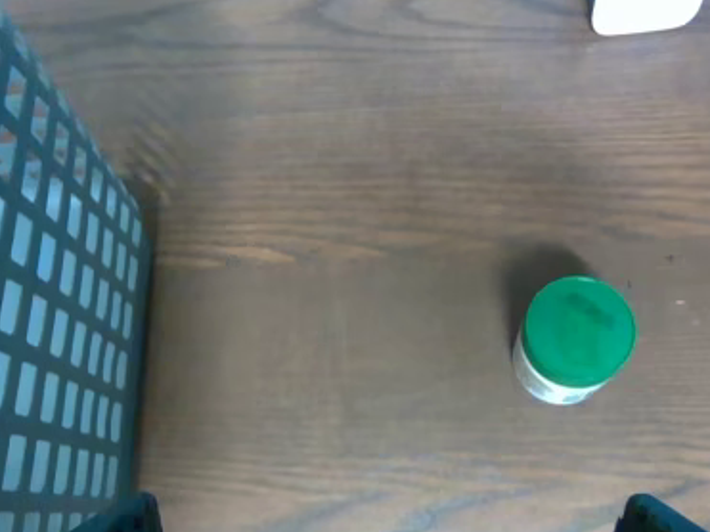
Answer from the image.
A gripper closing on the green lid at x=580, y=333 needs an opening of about 6.3 centimetres.
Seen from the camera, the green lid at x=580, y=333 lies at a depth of 37.2 centimetres.
